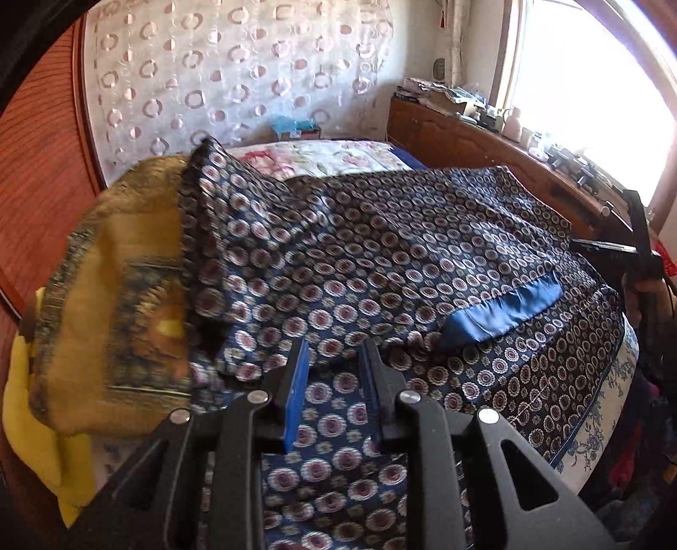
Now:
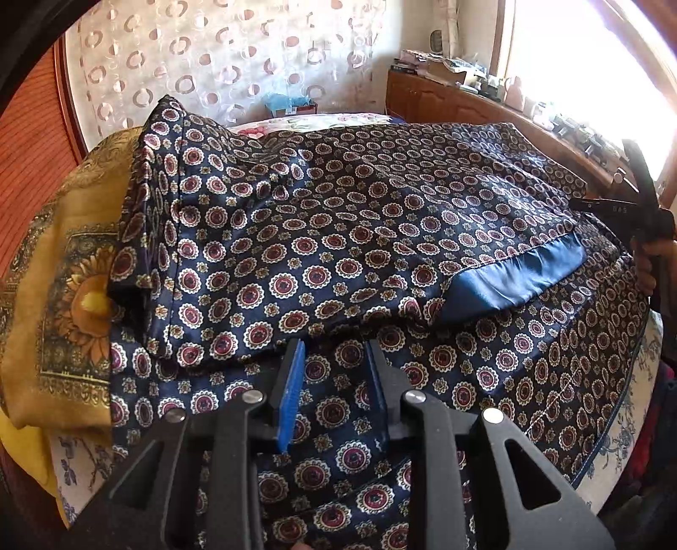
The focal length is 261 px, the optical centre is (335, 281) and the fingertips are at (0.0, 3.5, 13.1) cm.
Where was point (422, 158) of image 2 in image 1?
[425, 206]
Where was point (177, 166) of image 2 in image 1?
[226, 210]
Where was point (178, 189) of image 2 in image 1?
[227, 231]
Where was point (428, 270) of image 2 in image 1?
[428, 310]
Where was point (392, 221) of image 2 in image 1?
[401, 267]
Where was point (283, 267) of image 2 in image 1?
[319, 304]
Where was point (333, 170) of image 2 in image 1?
[352, 219]
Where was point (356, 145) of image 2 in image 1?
[369, 192]
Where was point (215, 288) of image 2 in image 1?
[262, 319]
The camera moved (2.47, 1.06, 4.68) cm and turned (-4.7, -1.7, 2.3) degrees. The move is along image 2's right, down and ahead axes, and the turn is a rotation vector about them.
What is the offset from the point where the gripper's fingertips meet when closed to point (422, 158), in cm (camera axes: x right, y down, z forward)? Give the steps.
In image 1: (425, 206)
Lens distortion: too large to triangulate
Depth by eye ≈ 24.0 cm
Right of the camera ≈ 9.1 cm
Down from the camera ≈ -12.8 cm
From the fingertips = (right, down, depth) - fingertips = (9.1, -12.8, 24.0) - (0.0, 3.5, 13.1) = (9.1, -16.3, 10.9) cm
Would the fingertips close on that exact spot? no
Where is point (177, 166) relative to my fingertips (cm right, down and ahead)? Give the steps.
In image 1: (226, 210)
Lens distortion: too large to triangulate
Depth by eye ≈ 14.3 cm
Right of the camera ≈ -10.9 cm
Down from the camera ≈ -8.0 cm
From the fingertips = (right, down, depth) - fingertips = (-10.9, -8.0, 14.3) - (0.0, 3.5, 13.1) = (-10.9, -11.5, 1.2) cm
Would the fingertips close on that exact spot? no
